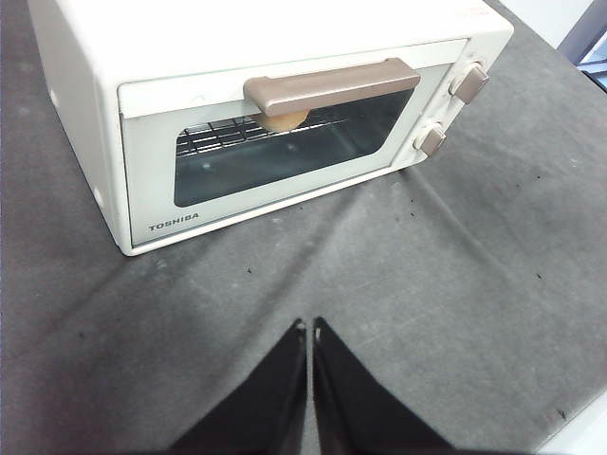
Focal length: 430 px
How far should the hand move laterally to line up with the oven located at (104, 123)? (in meters) Just the number. Count left as positive.

0.12

Please report the distance between the lens and the oven located at (104, 123). (in meters) Just the number.

0.24

What's the image-vertical offset of the oven located at (104, 123) from the gripper's line in the wrist camera? (in meters) Just the number. Count up as positive.

0.04

